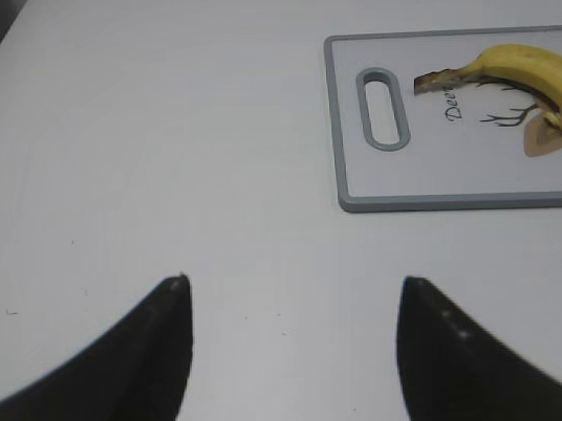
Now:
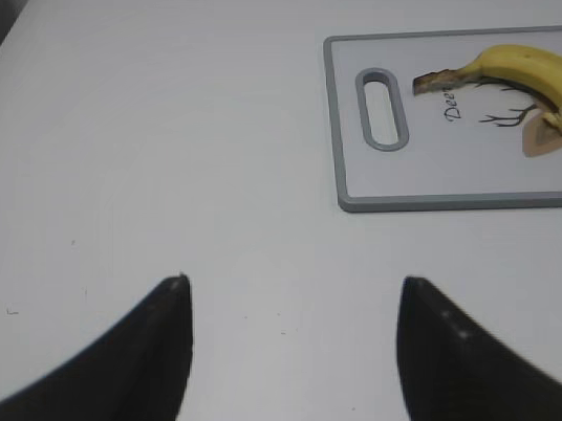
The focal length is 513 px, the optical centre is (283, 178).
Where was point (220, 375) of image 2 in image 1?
[220, 375]
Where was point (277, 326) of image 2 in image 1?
[277, 326]
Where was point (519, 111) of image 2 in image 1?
[520, 111]
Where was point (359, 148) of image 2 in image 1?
[359, 147]
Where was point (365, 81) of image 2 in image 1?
[365, 80]
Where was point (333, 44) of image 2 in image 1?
[334, 44]
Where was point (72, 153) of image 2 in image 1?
[72, 153]
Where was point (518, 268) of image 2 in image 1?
[519, 268]
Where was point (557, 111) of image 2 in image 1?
[558, 111]
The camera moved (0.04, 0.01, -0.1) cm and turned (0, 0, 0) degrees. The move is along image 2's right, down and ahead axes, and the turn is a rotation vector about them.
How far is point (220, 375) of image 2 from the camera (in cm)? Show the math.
In image 1: (220, 375)
Lens distortion: small
Corrected for the turn = (220, 375) rotated by (0, 0, 0) degrees = (220, 375)
Parallax in x = 220 - 220 = 0 px, too small to triangulate
Estimated depth ~ 32.9 cm
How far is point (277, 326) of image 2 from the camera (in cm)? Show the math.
In image 1: (277, 326)
Lens distortion: small
Corrected for the turn = (277, 326) rotated by (0, 0, 0) degrees = (277, 326)
Parallax in x = 277 - 277 = 0 px, too small to triangulate
Estimated depth ~ 34.9 cm
